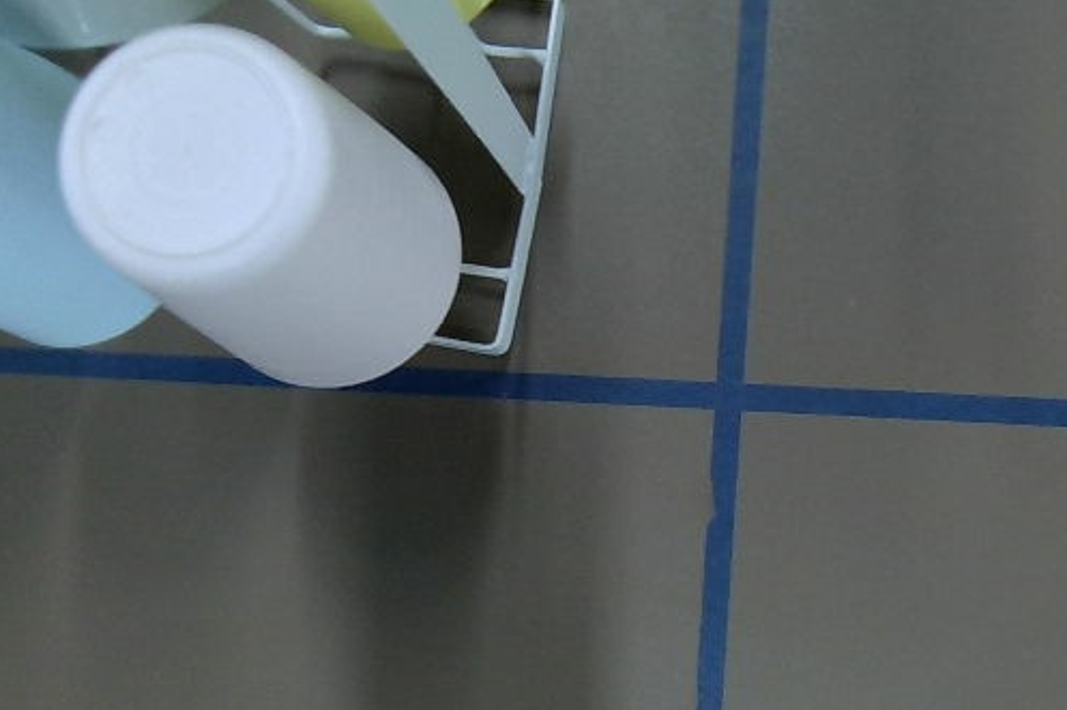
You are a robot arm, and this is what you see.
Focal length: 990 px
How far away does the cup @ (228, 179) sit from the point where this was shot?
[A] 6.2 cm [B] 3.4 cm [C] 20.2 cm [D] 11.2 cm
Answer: [C]
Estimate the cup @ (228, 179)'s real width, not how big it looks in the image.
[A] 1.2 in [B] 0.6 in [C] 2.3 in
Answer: [C]
